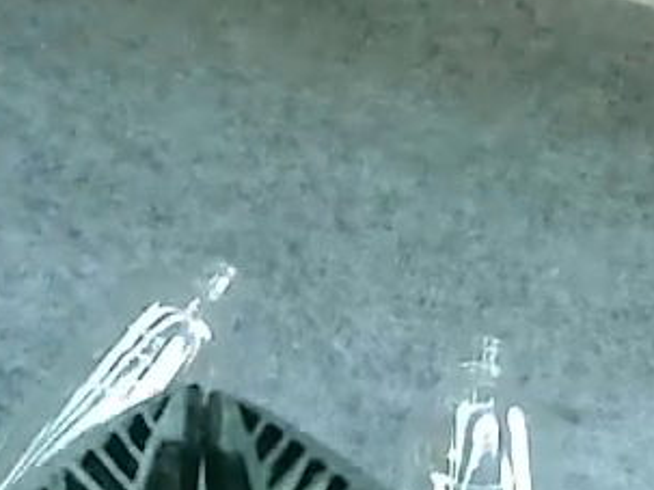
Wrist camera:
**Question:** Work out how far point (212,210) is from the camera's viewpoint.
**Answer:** Somewhere near 32.5 centimetres.

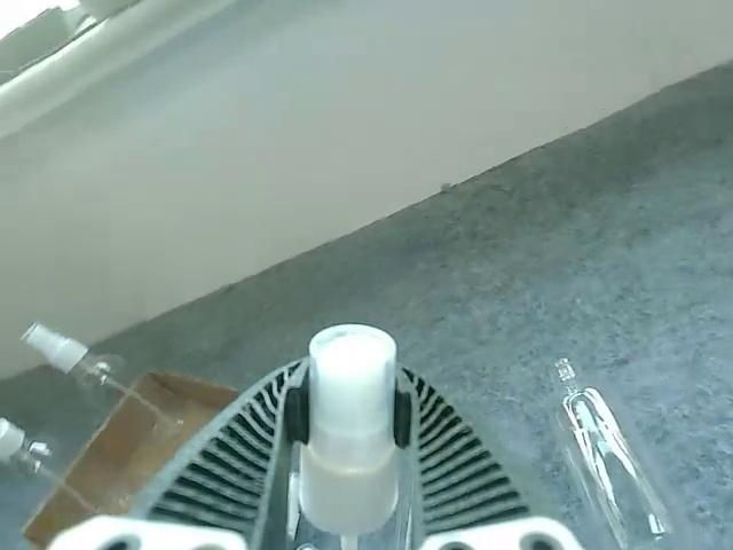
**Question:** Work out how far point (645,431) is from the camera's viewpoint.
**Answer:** Somewhere near 28.7 centimetres.

